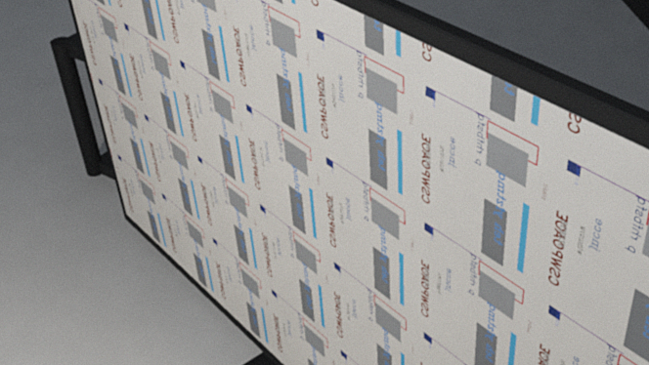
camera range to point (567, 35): 121.0 centimeters.
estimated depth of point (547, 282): 35.6 centimeters.
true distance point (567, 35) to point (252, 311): 75.4 centimeters.
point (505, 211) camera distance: 35.8 centimeters.
